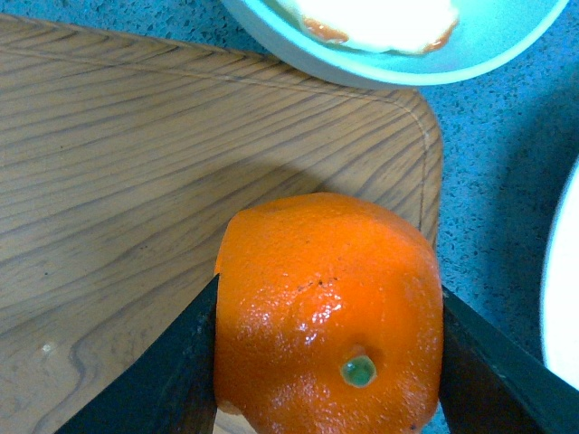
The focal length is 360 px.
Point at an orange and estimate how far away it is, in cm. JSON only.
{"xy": [328, 334], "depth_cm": 7.4}
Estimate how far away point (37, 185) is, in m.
0.113
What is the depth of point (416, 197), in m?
0.148
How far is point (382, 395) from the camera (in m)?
0.074
